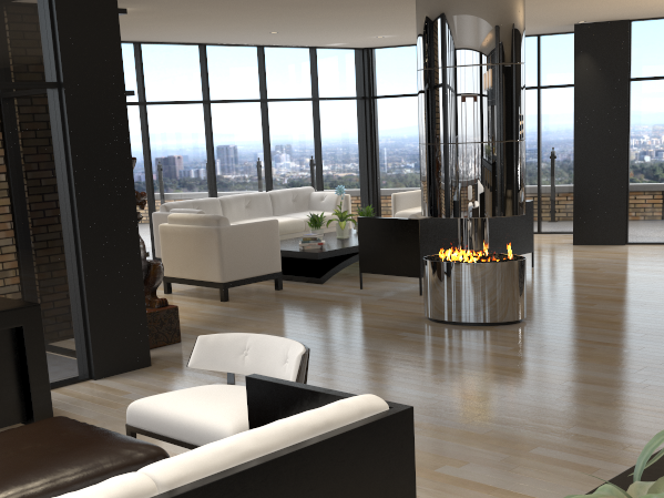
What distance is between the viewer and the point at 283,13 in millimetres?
9678

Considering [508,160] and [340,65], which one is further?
[340,65]

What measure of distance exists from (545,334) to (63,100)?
396cm

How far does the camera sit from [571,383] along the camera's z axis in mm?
6197

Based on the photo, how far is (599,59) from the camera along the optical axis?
1231cm

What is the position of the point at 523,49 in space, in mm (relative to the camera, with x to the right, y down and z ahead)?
(1504, -1551, 7856)

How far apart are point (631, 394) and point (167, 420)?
294cm

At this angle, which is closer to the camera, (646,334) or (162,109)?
(646,334)

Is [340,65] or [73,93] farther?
[340,65]

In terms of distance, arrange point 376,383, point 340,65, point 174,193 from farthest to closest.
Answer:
point 340,65 > point 174,193 > point 376,383

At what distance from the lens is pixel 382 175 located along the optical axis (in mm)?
14933

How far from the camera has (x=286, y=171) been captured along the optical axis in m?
13.7

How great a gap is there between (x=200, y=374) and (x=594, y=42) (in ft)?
25.0

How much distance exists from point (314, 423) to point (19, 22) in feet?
14.6

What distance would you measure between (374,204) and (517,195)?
7059 mm

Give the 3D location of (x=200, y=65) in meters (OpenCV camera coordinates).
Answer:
(-1.65, -2.28, 12.58)

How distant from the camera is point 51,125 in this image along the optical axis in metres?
6.68

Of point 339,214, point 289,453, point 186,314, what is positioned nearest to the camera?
point 289,453

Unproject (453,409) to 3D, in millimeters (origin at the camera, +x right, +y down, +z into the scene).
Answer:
(725, 954, 5747)

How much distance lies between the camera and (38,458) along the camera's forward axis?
3.74 m

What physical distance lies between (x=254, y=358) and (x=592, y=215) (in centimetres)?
858

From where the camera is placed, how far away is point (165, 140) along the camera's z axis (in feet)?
40.1

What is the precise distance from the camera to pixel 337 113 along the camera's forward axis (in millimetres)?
14417
